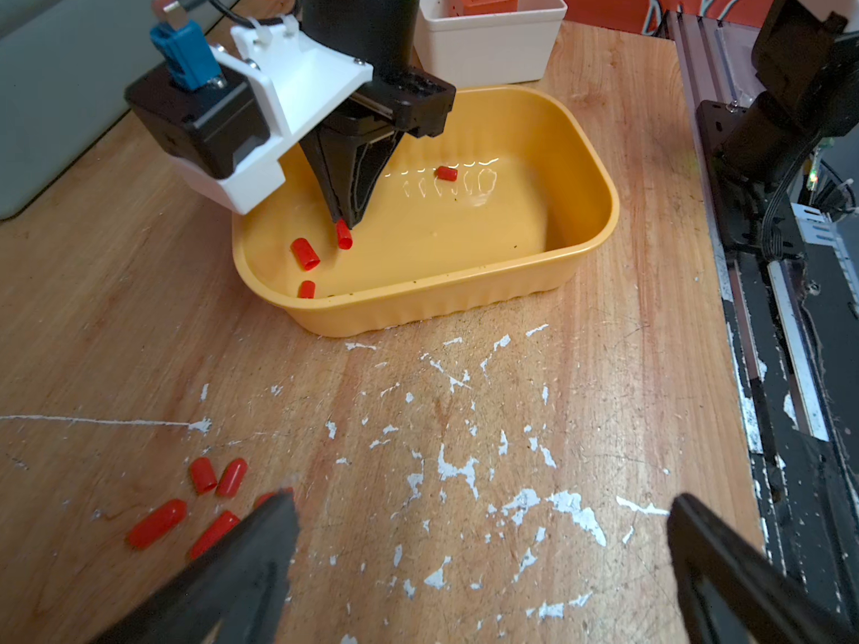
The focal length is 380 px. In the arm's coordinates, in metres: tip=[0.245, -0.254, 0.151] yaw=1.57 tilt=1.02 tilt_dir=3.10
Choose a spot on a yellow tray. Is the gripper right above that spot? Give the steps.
Yellow tray: at (426, 307)
Spot straight below the gripper: (459, 530)
Gap right in the image ≈ -0.025 m
Gap up in the image ≈ 0.120 m
Image right, in the arm's axes = (cos(yaw), sin(yaw)) = (cos(1.57), sin(1.57)) = (0.001, 1.000)
Image up, in the arm's axes = (-sin(yaw), cos(yaw)) = (-1.000, 0.001)
Move = gap right × image right + gap up × image up = -0.025 × (0.001, 1.000) + 0.120 × (-1.000, 0.001) = (-0.120, -0.025) m
Target = tip + move = (0.245, -0.254) + (-0.120, -0.025) = (0.125, -0.279) m
Distance to move = √((-0.120)² + (-0.025)²) = 0.123 m
Lined up (within 0.02 m)? 0.123 ≥ 0.02, so no
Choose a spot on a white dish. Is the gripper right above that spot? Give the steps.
White dish: at (492, 57)
Spot straight below the gripper: (459, 530)
Gap right in the image ≈ 0.025 m
Gap up in the image ≈ 0.397 m
Image right, in the arm's axes = (cos(yaw), sin(yaw)) = (cos(1.57), sin(1.57)) = (0.001, 1.000)
Image up, in the arm's axes = (-sin(yaw), cos(yaw)) = (-1.000, 0.001)
Move = gap right × image right + gap up × image up = 0.025 × (0.001, 1.000) + 0.397 × (-1.000, 0.001) = (-0.397, 0.025) m
Target = tip + move = (0.245, -0.254) + (-0.397, 0.025) = (-0.152, -0.229) m
Distance to move = √((-0.397)² + 0.025²) = 0.398 m
Lined up (within 0.02 m)? 0.398 ≥ 0.02, so no
